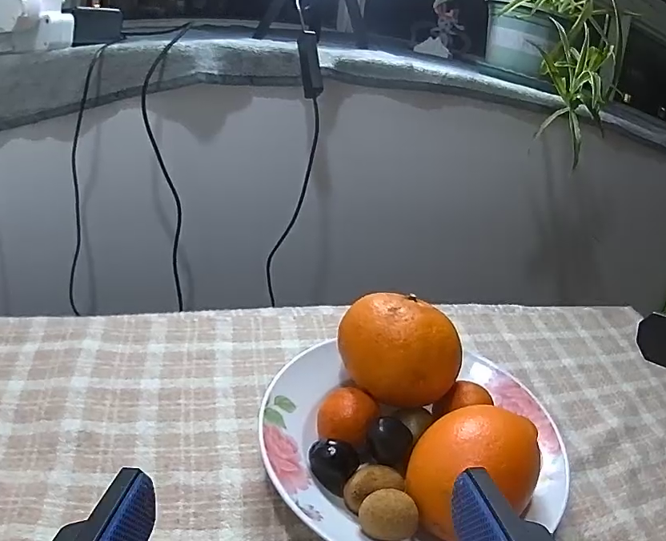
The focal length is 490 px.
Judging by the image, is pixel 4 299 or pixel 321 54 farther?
pixel 4 299

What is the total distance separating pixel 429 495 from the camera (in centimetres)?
20.6

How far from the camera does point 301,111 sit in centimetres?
49.6

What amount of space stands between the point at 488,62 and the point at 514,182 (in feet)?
0.59

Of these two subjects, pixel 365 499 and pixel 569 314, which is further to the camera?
pixel 569 314

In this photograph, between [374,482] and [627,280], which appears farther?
[627,280]

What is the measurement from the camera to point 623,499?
0.26 metres

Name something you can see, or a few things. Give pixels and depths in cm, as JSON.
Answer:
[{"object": "white floral plate", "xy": [284, 453], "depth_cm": 23.7}, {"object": "big orange", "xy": [400, 346], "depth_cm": 25.1}]

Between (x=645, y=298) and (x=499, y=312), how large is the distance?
0.54m

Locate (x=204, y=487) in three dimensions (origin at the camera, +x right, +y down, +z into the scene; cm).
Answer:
(-6.8, 11.5, 23.8)

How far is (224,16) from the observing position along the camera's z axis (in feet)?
3.63

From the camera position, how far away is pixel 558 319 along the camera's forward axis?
1.485ft

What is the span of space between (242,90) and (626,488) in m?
0.48

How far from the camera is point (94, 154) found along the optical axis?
0.46 meters

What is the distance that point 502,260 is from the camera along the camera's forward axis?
659 mm

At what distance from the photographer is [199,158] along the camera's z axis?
0.49 m

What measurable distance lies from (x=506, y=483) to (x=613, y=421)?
19.6cm

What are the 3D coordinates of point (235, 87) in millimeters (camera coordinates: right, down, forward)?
(-94, -186, 466)
